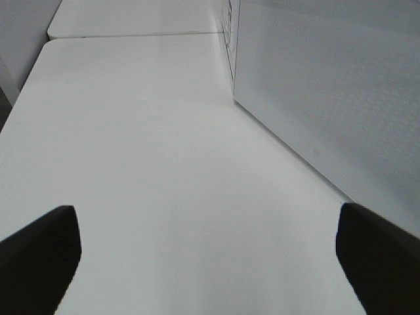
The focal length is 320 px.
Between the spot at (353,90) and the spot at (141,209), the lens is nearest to the spot at (353,90).
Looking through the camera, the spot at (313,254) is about 14.7 inches away.
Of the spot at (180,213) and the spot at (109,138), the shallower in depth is the spot at (180,213).
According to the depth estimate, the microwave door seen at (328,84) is 14.6 inches from the camera.
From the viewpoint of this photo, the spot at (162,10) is 30.0 inches away.
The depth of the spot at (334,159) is 16.4 inches.
